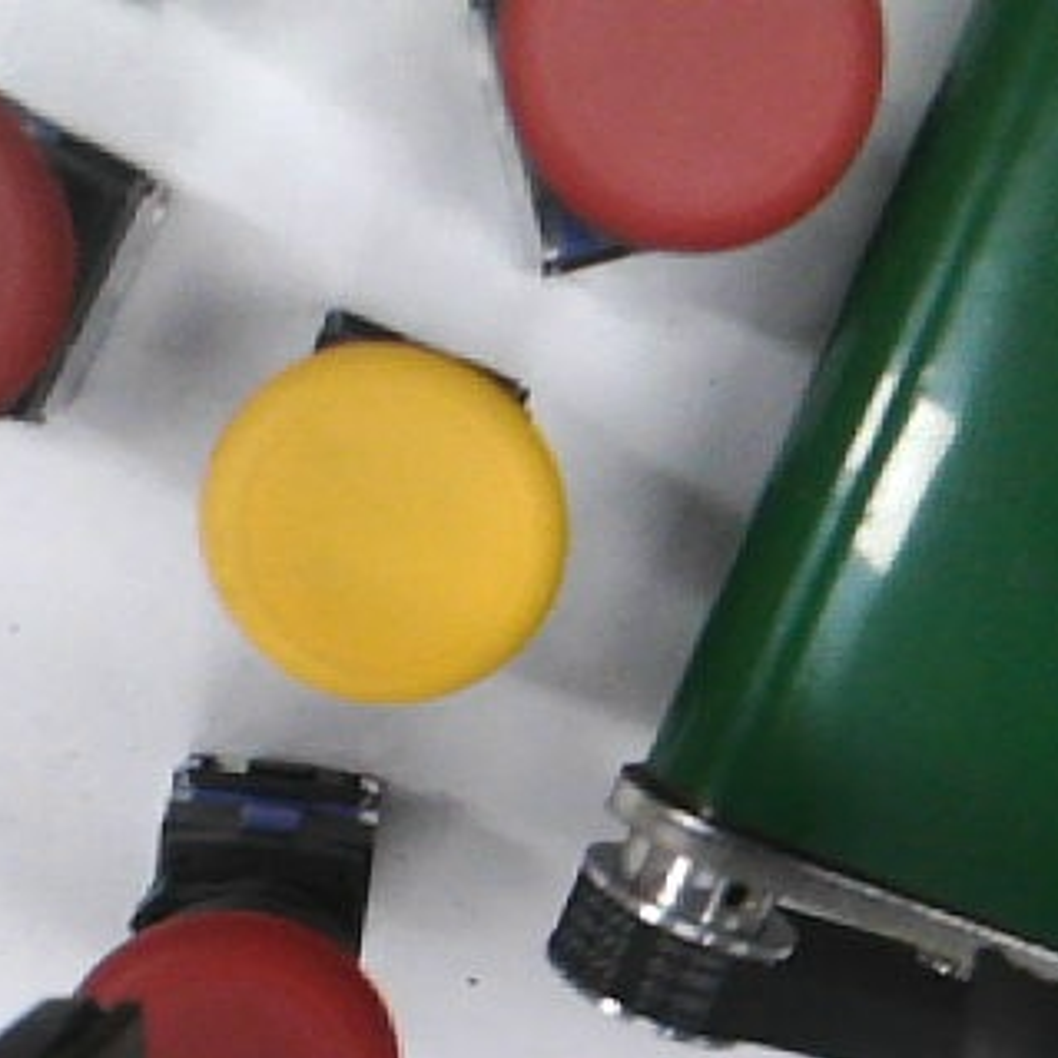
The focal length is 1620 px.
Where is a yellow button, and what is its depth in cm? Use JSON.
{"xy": [386, 499], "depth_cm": 16.6}
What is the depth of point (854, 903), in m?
0.19
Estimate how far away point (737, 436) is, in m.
0.24
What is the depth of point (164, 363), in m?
0.23
